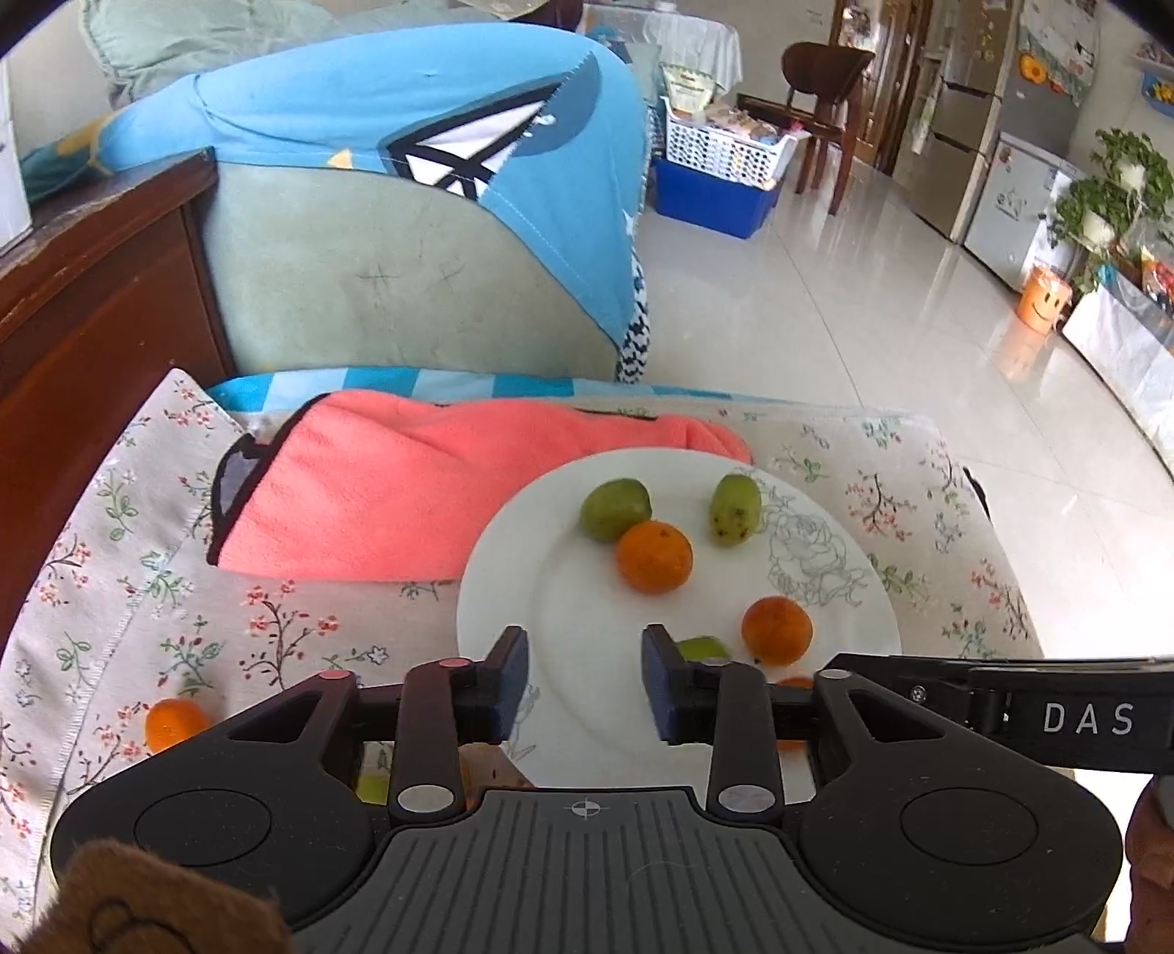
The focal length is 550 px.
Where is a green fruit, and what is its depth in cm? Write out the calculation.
Location: (613, 508)
Opposite edges: (582, 529), (646, 488)
Apparent size = sqrt((646 - 582)^2 + (529 - 488)^2) = 76 px
True size: about 3.6 cm
Depth = focal length * true size / apparent size = 550 * 3.6 / 76 = 26.1 cm
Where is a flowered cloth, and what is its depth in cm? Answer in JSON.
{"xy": [128, 621], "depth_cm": 21.3}
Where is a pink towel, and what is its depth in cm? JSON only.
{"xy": [373, 485], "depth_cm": 25.4}
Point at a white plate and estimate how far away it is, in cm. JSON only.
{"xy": [585, 730], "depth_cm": 20.0}
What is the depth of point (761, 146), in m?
1.278
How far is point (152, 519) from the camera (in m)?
0.244
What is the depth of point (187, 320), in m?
0.303
